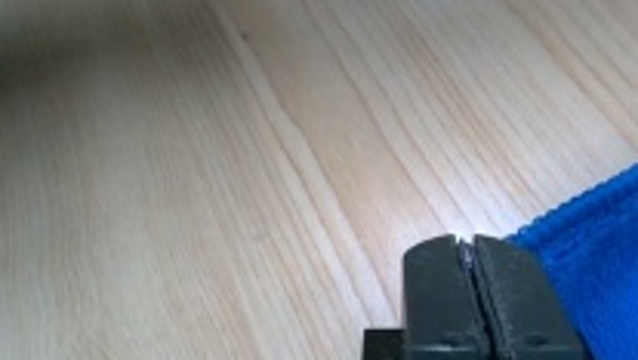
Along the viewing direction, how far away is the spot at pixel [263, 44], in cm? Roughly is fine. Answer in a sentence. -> Looking through the camera, the spot at pixel [263, 44] is about 19 cm away.
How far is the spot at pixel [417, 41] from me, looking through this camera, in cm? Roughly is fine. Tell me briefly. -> The depth of the spot at pixel [417, 41] is 18 cm.
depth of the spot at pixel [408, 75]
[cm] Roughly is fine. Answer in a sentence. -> From the viewpoint of this photo, the spot at pixel [408, 75] is 18 cm away.
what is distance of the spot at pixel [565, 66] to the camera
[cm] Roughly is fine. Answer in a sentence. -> The distance between the camera and the spot at pixel [565, 66] comes out to 17 cm.
